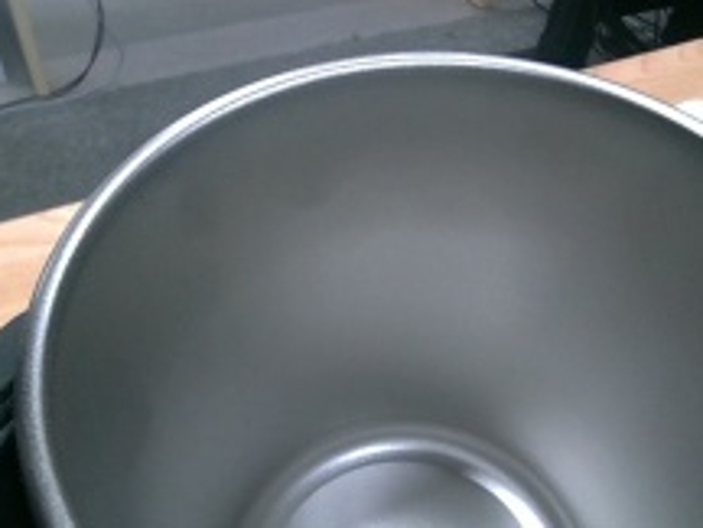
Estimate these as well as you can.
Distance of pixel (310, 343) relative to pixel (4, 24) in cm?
Best guess: 179.5 cm.
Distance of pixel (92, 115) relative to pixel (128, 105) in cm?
Best guess: 7.9 cm.
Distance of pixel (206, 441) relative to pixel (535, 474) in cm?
Best guess: 5.0 cm.
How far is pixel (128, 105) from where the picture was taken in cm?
157.0 cm or so.
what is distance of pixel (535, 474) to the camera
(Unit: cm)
Roughly 10.7 cm.
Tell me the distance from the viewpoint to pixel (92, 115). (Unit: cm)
I'd say 153.9 cm.
